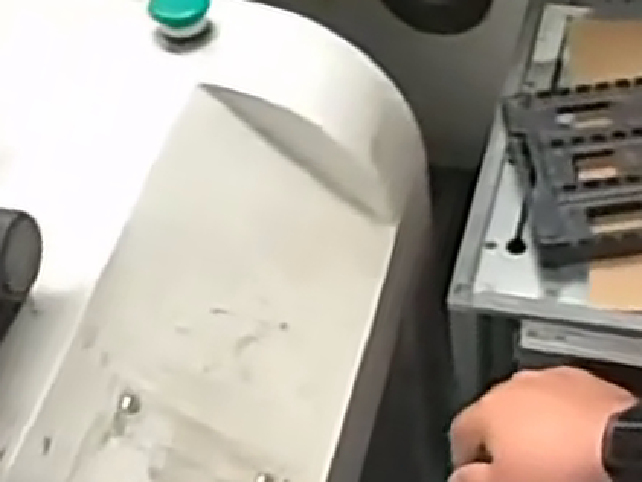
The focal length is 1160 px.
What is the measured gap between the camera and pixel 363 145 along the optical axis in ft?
2.45

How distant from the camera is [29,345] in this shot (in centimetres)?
60.6

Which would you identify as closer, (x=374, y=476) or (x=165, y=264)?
(x=165, y=264)

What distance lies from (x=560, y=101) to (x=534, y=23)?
0.516ft

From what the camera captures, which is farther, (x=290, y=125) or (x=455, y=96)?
(x=455, y=96)

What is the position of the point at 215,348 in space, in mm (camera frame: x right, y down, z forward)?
(-58, 60, 648)

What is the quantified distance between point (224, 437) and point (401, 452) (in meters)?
0.63

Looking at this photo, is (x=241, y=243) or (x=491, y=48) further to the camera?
(x=491, y=48)

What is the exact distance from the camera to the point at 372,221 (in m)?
0.77

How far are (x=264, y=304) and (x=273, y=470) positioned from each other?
98 mm

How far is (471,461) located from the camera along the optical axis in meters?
0.72

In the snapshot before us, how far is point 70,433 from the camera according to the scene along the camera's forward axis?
22.71 inches

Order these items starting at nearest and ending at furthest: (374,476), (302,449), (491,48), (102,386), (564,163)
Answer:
(102,386) < (302,449) < (564,163) < (374,476) < (491,48)

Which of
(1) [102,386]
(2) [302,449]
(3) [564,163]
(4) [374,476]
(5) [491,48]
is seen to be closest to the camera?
(1) [102,386]

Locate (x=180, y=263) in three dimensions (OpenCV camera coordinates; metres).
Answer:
(-0.078, 0.012, 0.659)

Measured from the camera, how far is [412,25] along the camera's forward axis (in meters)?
1.38

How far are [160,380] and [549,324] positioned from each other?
328 mm

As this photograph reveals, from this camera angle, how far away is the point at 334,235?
0.75 meters

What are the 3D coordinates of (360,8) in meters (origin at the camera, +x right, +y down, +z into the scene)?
(0.050, -0.288, 1.444)

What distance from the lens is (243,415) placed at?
0.65 metres

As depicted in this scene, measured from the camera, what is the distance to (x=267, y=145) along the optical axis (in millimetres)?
735

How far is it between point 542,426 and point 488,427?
0.04 m

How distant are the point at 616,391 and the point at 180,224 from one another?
276 millimetres
